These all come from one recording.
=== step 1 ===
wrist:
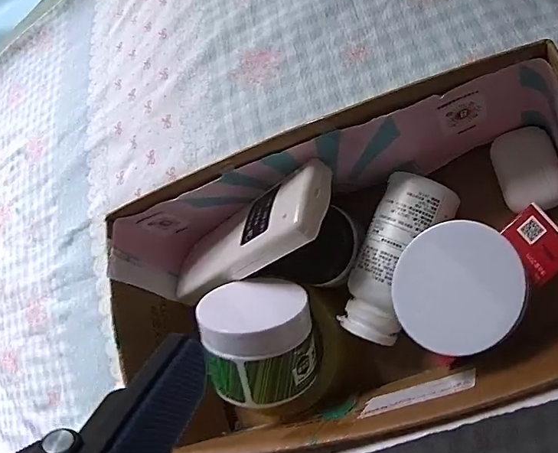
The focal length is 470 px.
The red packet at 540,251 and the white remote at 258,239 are 16.7 centimetres apart.
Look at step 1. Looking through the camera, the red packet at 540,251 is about 23.5 centimetres away.
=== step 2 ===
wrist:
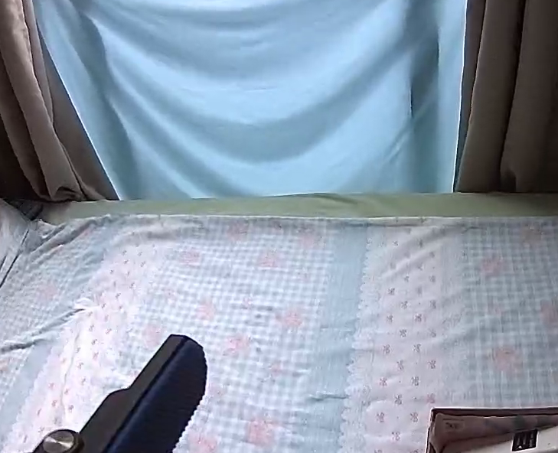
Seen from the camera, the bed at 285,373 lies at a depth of 72.3 centimetres.
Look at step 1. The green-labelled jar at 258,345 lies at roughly 25.5 centimetres from the camera.
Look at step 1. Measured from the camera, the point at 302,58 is 39.9 centimetres away.
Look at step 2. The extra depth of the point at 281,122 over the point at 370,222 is 29.3 centimetres.
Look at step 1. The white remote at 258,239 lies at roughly 28.6 centimetres from the camera.
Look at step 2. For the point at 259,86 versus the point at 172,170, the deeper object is the point at 172,170.
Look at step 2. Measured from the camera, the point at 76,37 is 123.2 centimetres away.
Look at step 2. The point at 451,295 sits 75.9 centimetres from the camera.
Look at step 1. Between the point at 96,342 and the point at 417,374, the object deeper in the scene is the point at 96,342.
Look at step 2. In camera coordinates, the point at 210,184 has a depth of 142.3 centimetres.
